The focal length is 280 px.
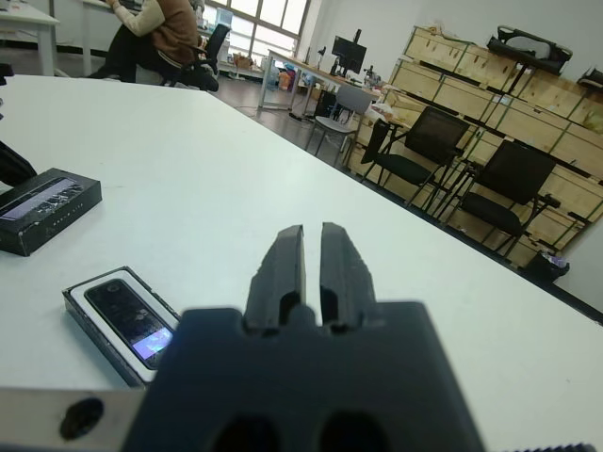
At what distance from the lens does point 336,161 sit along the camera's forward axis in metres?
2.901

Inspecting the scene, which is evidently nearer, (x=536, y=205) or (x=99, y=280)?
(x=99, y=280)

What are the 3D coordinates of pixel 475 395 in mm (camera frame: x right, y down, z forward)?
(170, 158, 287)

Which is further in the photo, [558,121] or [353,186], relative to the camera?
[558,121]

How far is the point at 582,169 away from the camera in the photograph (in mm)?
1970

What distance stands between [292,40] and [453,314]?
5.343 m

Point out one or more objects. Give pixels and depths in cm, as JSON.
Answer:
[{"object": "seated person", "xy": [155, 39], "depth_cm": 184.4}]

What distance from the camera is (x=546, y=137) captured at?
206.1cm

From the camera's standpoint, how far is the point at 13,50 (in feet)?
8.430

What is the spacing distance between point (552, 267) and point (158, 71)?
3270 mm

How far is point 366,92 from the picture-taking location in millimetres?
2499

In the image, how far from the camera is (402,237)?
0.537m

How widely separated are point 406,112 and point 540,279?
1829 mm

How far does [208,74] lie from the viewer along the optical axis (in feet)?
7.407

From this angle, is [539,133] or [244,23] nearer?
[539,133]

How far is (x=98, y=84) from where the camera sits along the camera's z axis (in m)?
0.678

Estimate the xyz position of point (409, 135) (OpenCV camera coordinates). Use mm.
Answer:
(867, -939, 2461)

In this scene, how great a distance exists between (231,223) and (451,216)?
8.229 feet
